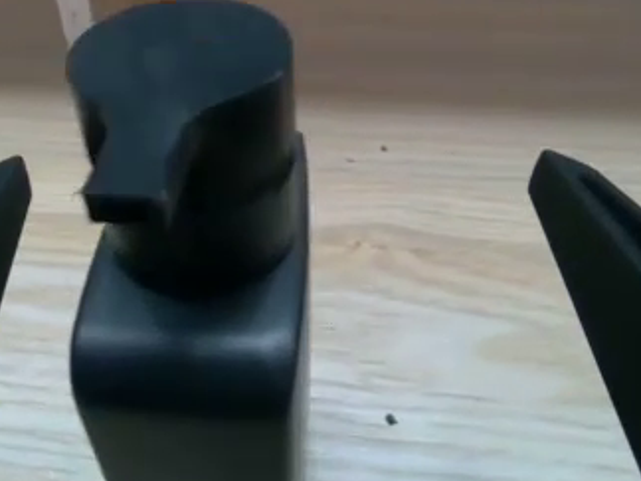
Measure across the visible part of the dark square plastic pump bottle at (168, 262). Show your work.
Physical size ≈ 3.6 cm
Opposite edges: (91, 263), (306, 261)
Size in pixels = sqrt((306 - 91)^2 + (263 - 261)^2) = 215 px
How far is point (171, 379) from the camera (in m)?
0.096
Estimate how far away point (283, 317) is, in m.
0.099
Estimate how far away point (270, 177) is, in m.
0.093
